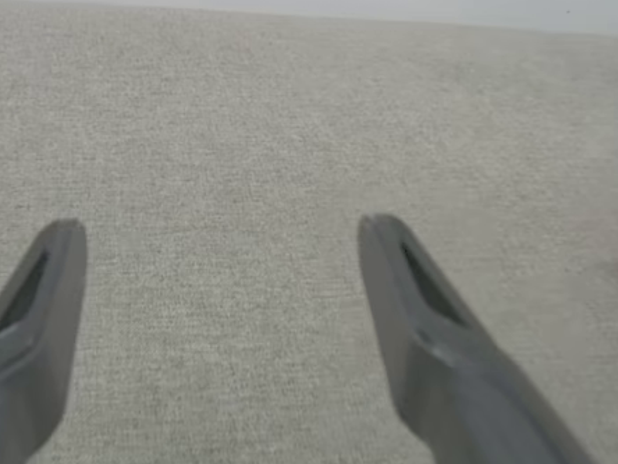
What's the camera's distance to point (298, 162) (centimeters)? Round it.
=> From the lens, point (298, 162) is about 30cm away.
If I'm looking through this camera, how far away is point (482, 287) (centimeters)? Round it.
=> From the viewpoint of this photo, point (482, 287) is 27cm away.
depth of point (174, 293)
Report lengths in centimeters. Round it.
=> The camera sees point (174, 293) at a depth of 24cm.
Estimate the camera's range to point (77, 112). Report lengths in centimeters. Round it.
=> The range from the camera to point (77, 112) is 30cm.
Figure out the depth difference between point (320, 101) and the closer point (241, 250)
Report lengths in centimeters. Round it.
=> Seen from the camera, point (320, 101) lies further off than point (241, 250) by about 9cm.
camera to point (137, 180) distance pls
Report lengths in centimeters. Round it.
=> Measured from the camera, point (137, 180) is 27cm away.
